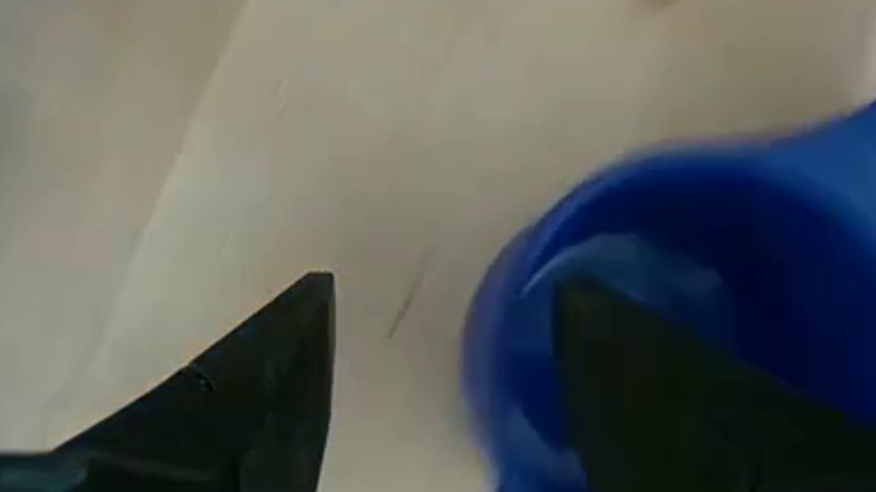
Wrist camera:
**Left or right of the gripper: the dark blue measuring cup seen at (x=854, y=221)?**
right

**How much further along its pointing direction must the tool tip go to reach the level of the dark blue measuring cup seen at (x=854, y=221) (meters)?**
about 0.019 m

